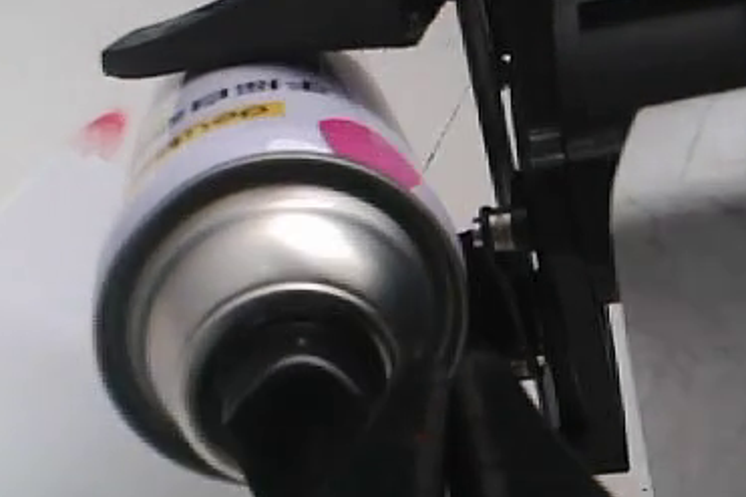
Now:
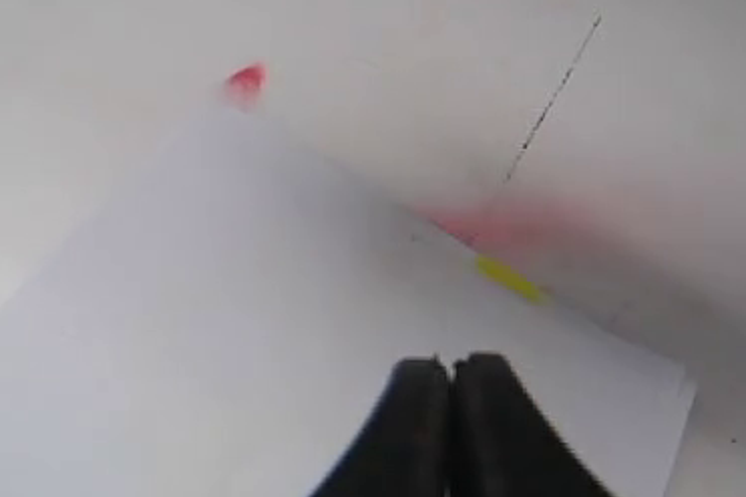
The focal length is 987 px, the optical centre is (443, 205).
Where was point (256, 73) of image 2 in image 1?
[117, 118]
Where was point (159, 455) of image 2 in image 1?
out of view
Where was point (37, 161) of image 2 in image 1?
out of view
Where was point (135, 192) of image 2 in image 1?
out of view
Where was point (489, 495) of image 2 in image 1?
on the gripper
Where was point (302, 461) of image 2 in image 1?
out of view
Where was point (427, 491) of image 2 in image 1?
on the gripper
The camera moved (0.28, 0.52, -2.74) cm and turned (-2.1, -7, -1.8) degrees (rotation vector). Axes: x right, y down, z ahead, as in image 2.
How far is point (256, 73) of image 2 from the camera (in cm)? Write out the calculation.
Same point in image 1: (117, 118)
Lens distortion: small
With the camera's turn undone = (117, 118) rotated by (2.1, 7, 1.8) degrees = (248, 77)
Parallax in x = 248 - 256 = -8 px, too small to triangulate
Depth: about 43.8 cm
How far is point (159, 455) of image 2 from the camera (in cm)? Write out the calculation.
Same point in image 1: out of view, so can't triangulate
Depth: about 30.9 cm
